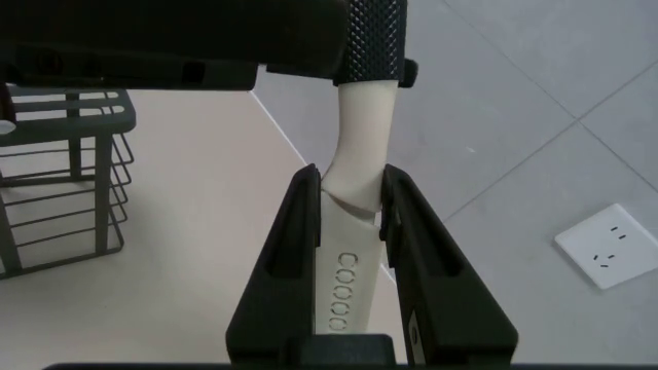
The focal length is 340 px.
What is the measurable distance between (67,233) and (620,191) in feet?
2.127

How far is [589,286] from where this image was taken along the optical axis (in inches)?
18.03

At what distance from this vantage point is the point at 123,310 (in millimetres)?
354

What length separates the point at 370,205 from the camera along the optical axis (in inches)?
4.27

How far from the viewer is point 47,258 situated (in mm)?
348

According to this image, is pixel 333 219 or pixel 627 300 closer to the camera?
pixel 333 219

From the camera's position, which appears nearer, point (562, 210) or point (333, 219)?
point (333, 219)

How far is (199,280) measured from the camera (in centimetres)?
41.3

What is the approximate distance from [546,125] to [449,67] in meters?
0.164

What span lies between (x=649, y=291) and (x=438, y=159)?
31.7 centimetres

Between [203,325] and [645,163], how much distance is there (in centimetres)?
55.8

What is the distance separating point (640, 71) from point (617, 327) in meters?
0.333

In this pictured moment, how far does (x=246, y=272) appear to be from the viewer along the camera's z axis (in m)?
0.448

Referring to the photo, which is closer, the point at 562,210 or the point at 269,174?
the point at 562,210

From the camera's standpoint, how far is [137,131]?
1.631 ft

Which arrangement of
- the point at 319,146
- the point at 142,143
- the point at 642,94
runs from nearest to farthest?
the point at 642,94 < the point at 142,143 < the point at 319,146

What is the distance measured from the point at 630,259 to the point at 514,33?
33.3 cm

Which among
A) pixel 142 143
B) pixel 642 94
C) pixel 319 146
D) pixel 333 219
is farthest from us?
pixel 319 146

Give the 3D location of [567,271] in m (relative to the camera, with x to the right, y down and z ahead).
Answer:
(0.344, 0.122, 0.472)

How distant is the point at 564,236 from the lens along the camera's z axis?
465 millimetres

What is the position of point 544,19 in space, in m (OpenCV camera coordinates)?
(0.284, -0.218, 0.428)

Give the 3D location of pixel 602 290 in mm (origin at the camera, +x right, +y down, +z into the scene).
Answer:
(377, 142, 450)

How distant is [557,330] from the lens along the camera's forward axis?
1.626 ft
